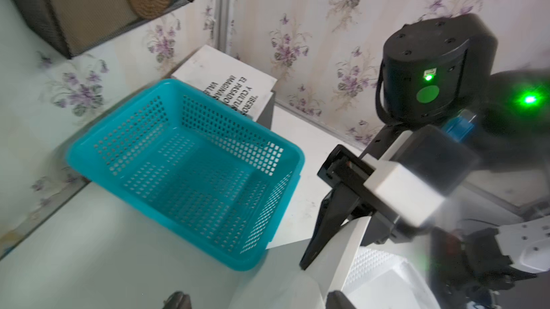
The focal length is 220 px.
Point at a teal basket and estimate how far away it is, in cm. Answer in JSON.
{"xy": [205, 171], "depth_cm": 50.6}
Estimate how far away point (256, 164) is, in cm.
52.2
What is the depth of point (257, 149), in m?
0.498
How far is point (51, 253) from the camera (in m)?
0.367
